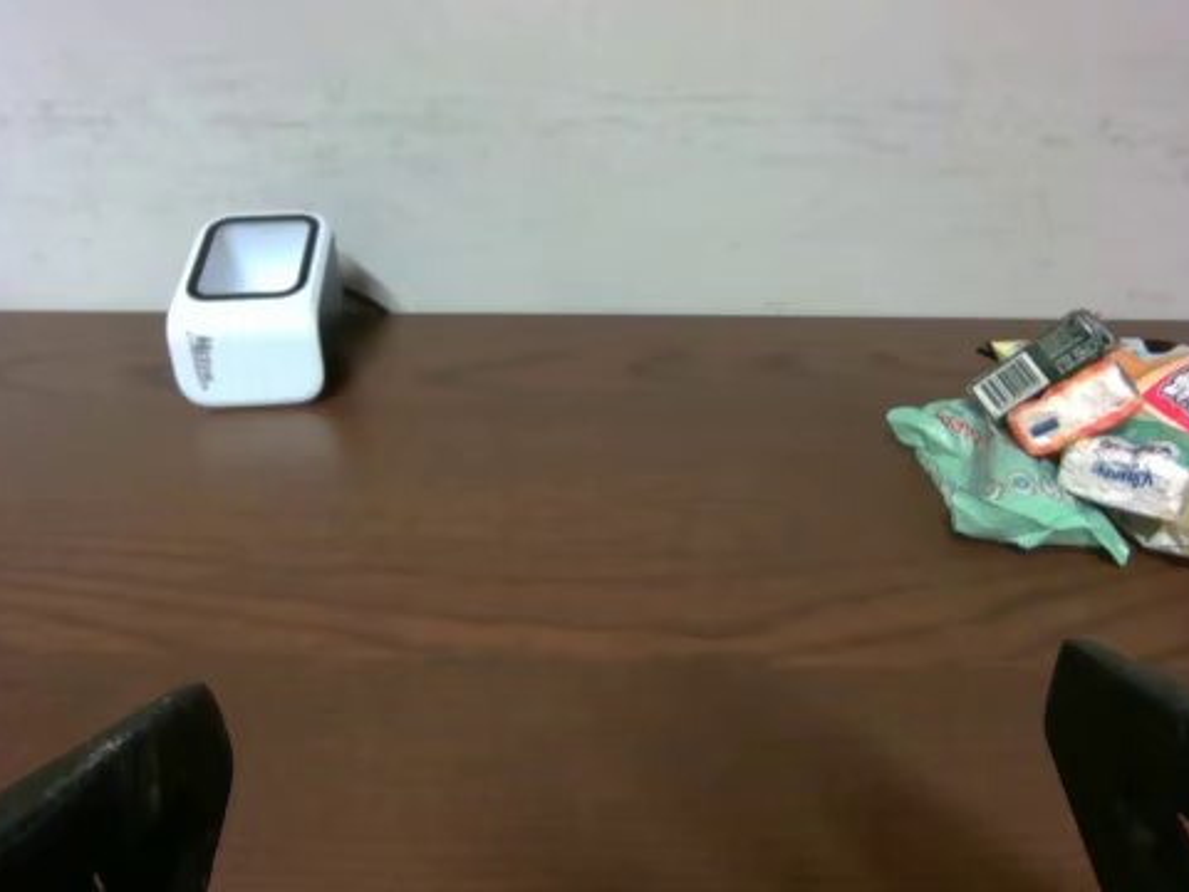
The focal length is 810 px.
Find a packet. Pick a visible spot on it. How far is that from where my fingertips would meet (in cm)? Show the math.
Where the fingertips would meet: at (613, 738), depth: about 9.5 cm
Packet: at (1009, 504), depth: about 36.5 cm
Ahead = object depth - fingertip depth = 36.5 - 9.5 = 27.0 cm
Right of the fingertips: about 18.0 cm
Down from the fingertips: about -0.7 cm
Distance = sqrt(ahead^2 + right^2 + down^2) = sqrt(27.0^2 + 18.0^2 + (-0.7)^2) = 32.5 cm
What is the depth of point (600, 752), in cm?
28.4
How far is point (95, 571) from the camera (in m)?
0.364
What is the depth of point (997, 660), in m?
0.319
